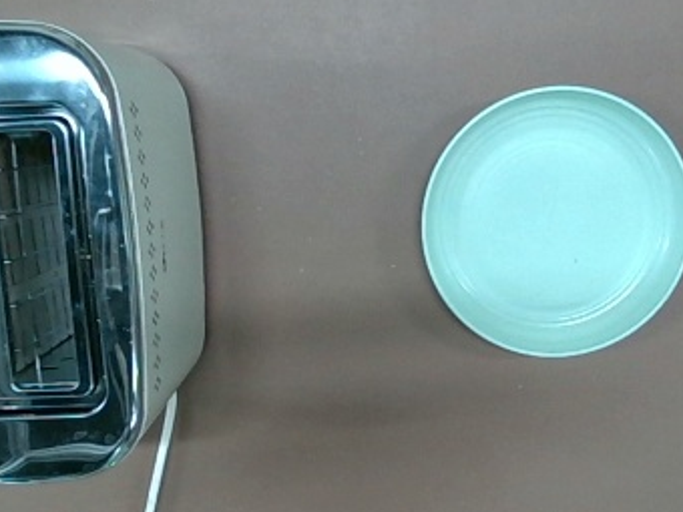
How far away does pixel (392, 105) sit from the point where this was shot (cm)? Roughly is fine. It's 57 cm away.
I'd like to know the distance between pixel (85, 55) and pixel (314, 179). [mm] Estimated: 220 mm.
